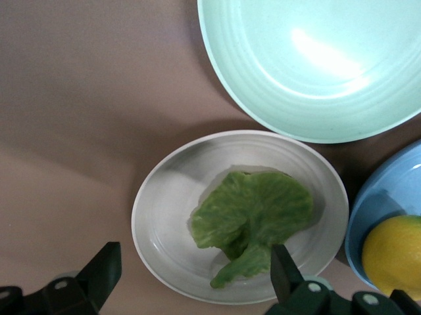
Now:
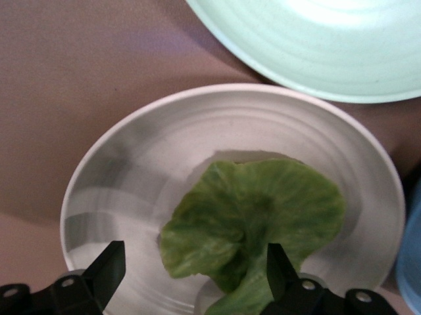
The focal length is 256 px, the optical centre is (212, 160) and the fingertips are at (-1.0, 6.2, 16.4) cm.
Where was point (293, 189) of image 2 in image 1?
[280, 191]
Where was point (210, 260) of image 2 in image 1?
[223, 236]
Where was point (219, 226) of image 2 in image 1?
[231, 213]
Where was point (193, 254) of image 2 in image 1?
[213, 231]
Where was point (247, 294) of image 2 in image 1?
[247, 259]
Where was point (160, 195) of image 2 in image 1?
[193, 191]
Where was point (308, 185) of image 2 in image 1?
[290, 189]
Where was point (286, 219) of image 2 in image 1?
[275, 210]
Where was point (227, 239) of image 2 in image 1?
[236, 223]
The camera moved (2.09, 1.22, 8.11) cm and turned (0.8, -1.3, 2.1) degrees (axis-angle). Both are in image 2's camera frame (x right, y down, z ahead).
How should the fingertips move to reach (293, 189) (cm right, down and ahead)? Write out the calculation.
In image 1: (280, 191)
Lens distortion: small
With the camera's turn undone = (280, 191) rotated by (-0.8, 1.3, -2.1) degrees = (288, 192)
Parallax in x = 288 - 293 = -5 px, too small to triangulate
Depth by eye ≈ 14.9 cm
Right of the camera = (x - centre x) × depth / focal length = (293 - 212) × 14.9 / 256 = 4.7 cm
Down from the camera = (y - centre y) × depth / focal length = (189 - 160) × 14.9 / 256 = 1.7 cm
Offset = (right, down, depth) - fingertips = (4.7, 1.7, 14.9) - (-1.0, 6.2, 16.4) = (5.7, -4.5, -1.5) cm
Would the fingertips close on that exact spot? no
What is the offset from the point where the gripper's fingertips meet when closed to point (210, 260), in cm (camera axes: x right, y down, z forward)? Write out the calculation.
In image 1: (223, 236)
Lens distortion: small
With the camera's turn undone = (223, 236) rotated by (-0.8, 1.3, -2.1) degrees = (232, 239)
Parallax in x = 232 - 210 = 22 px
Pixels from centre = 232 - 212 = 20 px
Depth = (focal length × move right - pixels from centre × move ahead) / parallax = (256 × 2.09 - 20 × 8.11) / 22 = (535.04 - 162.2) / 22 = 372.84 / 22 = 16.9 cm
Right of the camera = (x - centre x) × depth / focal length = (210 - 212) × 16.9 / 256 = -0.1 cm
Down from the camera = (y - centre y) × depth / focal length = (260 - 160) × 16.9 / 256 = 6.6 cm
Offset = (right, down, depth) - fingertips = (-0.1, 6.6, 16.9) - (-1.0, 6.2, 16.4) = (0.9, 0.4, 0.5) cm
Would the fingertips close on that exact spot? maybe
